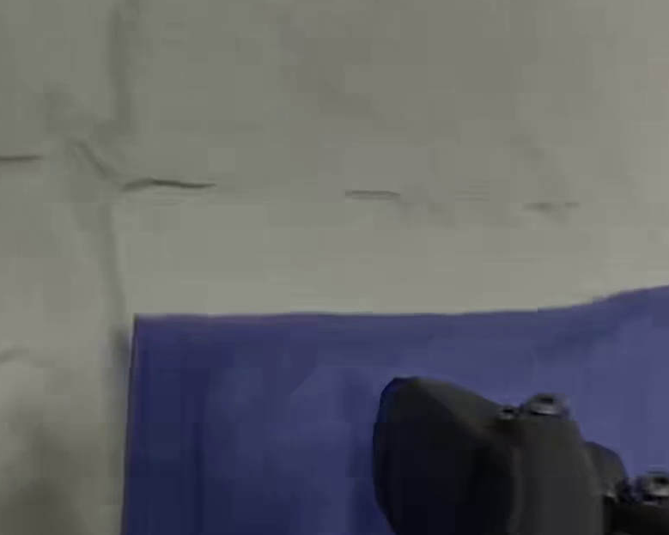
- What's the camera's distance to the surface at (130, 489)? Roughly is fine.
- About 0.10 m.
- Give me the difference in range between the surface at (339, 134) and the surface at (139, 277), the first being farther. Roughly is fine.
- About 0.04 m.
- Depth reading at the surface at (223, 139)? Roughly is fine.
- About 0.15 m.
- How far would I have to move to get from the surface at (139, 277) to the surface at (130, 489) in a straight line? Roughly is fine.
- About 0.06 m.
